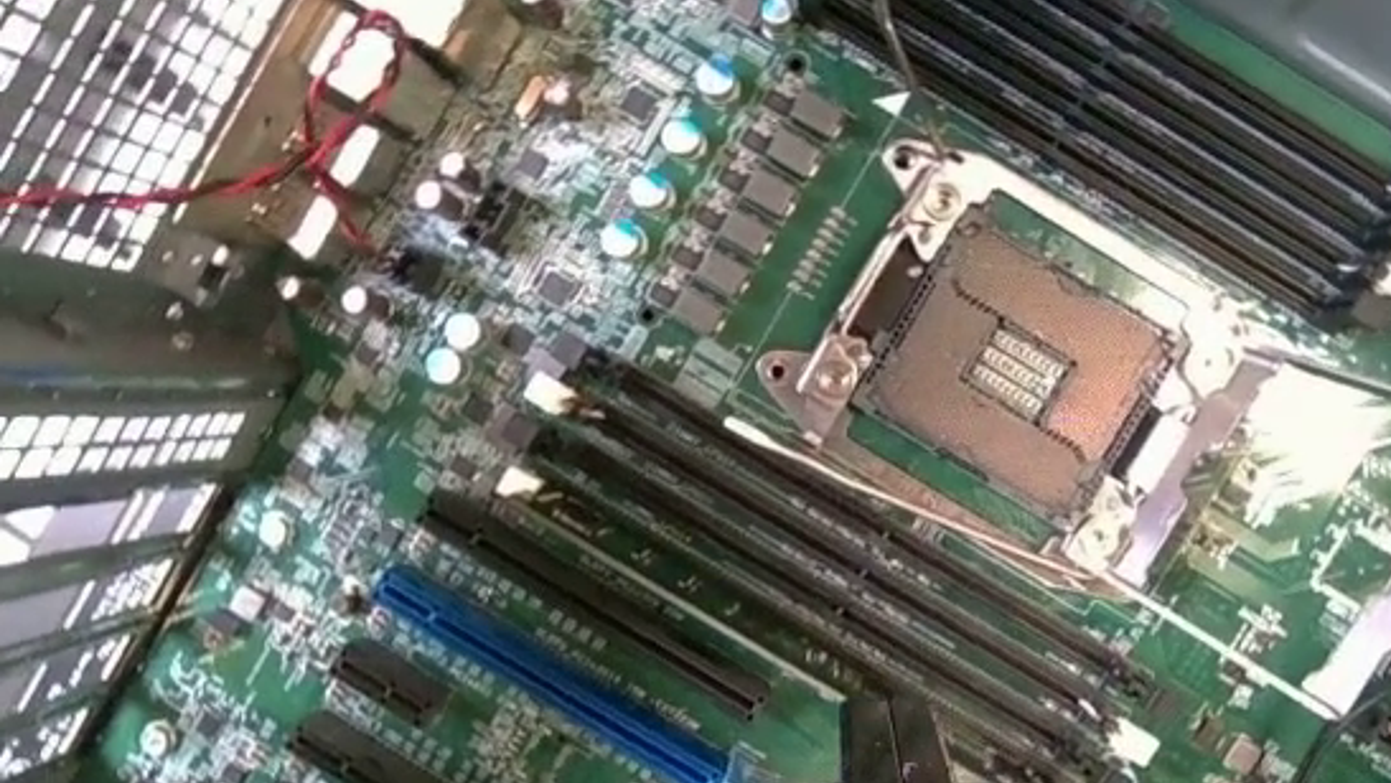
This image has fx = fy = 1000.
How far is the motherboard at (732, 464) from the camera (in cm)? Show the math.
Real size ≈ 23.9 cm
Endpoints: (289, 312), (1366, 682)
Apparent size = √((1366 - 289)² + (682 - 312)²) = 1139 px
Distance = focal length × real size / apparent size = 1000 × 23.9 / 1139 = 21.0 cm
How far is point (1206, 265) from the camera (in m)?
0.23
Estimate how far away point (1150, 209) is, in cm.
22.3
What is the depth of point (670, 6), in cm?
22.8
